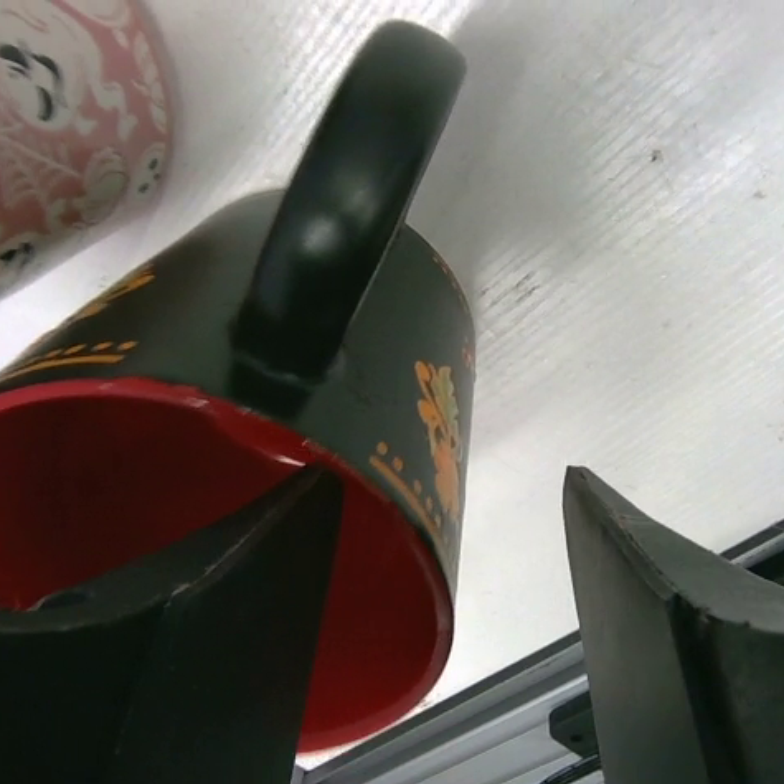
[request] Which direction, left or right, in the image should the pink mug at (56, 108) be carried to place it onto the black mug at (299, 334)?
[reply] Right.
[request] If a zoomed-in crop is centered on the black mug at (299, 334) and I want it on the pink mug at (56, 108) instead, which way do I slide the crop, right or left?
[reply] Left.
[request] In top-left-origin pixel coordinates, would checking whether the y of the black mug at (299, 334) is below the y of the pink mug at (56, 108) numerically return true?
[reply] No.
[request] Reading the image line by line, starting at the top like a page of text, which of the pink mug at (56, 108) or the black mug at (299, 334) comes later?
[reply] The black mug.
